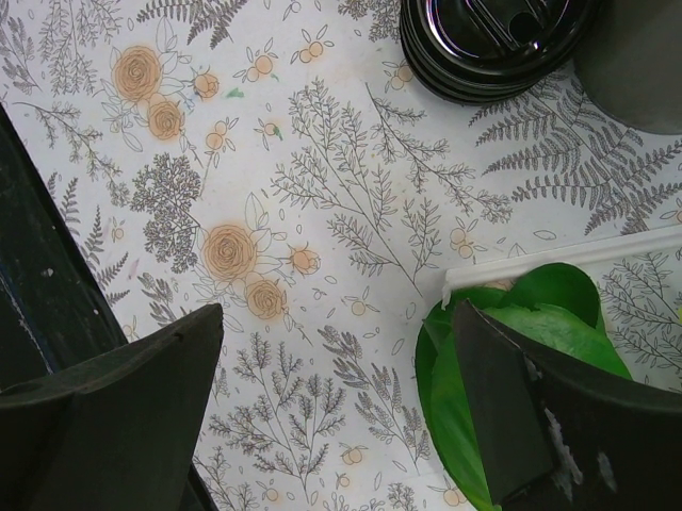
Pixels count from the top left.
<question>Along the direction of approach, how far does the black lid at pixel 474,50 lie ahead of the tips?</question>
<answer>130 mm.</answer>
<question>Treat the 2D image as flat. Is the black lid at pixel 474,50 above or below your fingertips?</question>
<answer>Above.</answer>
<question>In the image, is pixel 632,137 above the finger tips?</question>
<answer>Yes.</answer>
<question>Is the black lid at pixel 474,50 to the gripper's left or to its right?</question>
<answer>Right.</answer>
